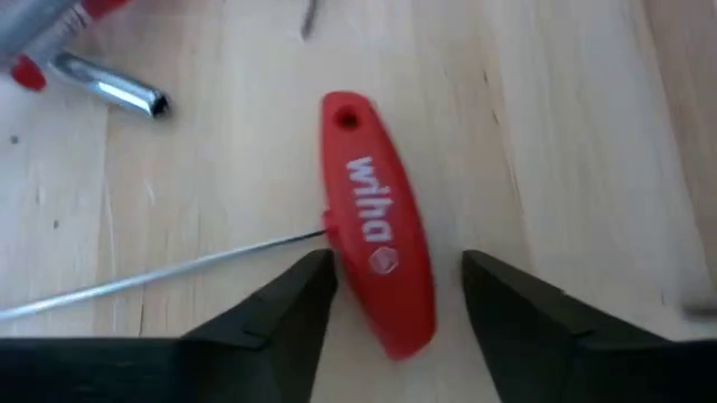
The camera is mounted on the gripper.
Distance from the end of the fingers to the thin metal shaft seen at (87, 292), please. 8.6 cm.
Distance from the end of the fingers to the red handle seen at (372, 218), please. 3.2 cm.
